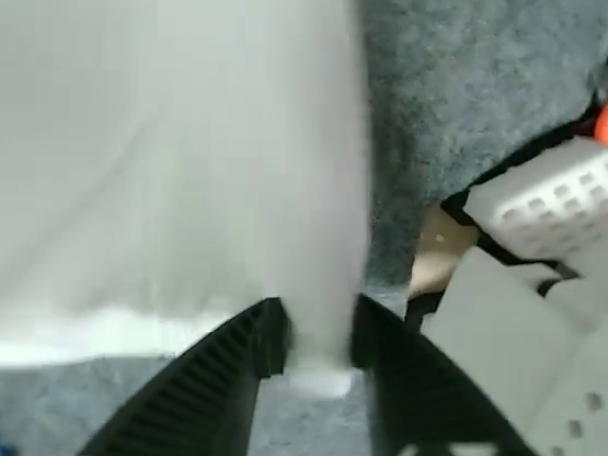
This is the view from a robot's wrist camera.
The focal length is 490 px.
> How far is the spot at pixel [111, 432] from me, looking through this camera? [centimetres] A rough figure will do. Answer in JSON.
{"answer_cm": 8}
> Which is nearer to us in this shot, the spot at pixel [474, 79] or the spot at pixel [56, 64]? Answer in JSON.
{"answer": "spot at pixel [56, 64]"}
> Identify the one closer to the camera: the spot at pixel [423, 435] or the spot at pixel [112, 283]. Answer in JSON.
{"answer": "spot at pixel [423, 435]"}
